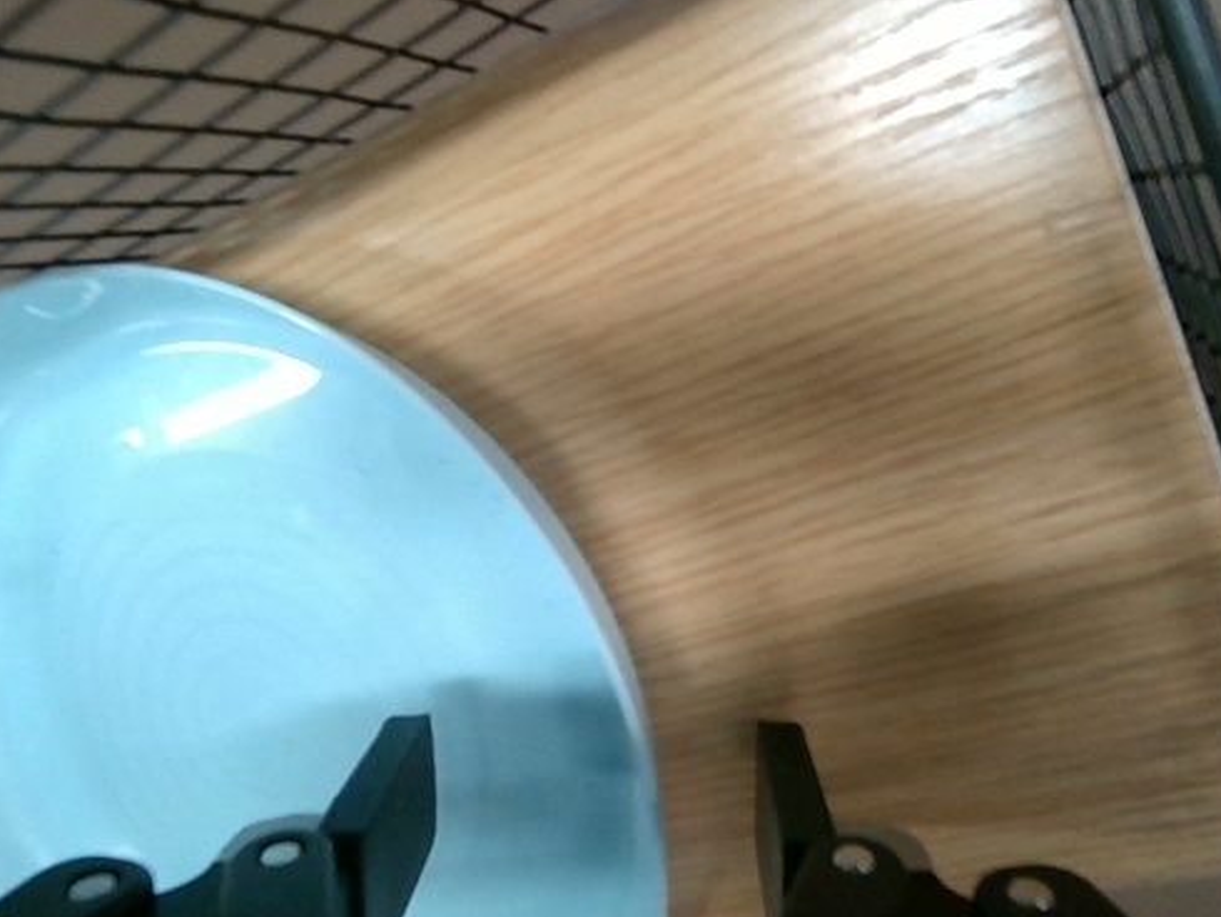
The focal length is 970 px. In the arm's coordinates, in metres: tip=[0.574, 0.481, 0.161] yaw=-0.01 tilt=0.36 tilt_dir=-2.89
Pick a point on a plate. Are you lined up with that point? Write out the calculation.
Plate: pixel (185, 644)
Spot straight below the gripper: (600, 773)
Gap right in the image ≈ -0.088 m
Gap up in the image ≈ 0.011 m
Image right, in the arm's axes = (cos(yaw), sin(yaw)) = (cos(-0.01), sin(-0.01)) = (1.000, -0.010)
Image up, in the arm's axes = (-sin(yaw), cos(yaw)) = (0.010, 1.000)
Move = gap right · image right + gap up · image up = -0.088 · (1.000, -0.010) + 0.011 · (0.010, 1.000) = (-0.088, 0.012) m
Goal = tip + move = (0.574, 0.481) + (-0.088, 0.012) = (0.486, 0.493) m
Length of the move = √((-0.088)² + 0.012²) = 0.089 m
Lined up (within 0.02 m)? 0.089 ≥ 0.02, so no
